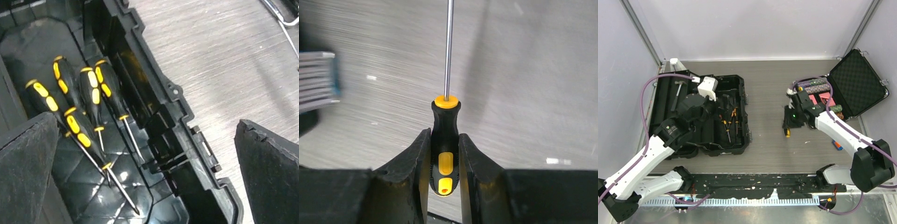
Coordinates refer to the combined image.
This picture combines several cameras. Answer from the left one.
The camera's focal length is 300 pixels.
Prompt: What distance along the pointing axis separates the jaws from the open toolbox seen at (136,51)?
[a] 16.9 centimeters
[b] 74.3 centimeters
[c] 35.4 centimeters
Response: [a] 16.9 centimeters

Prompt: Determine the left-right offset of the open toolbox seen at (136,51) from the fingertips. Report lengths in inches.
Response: left by 0.6 inches

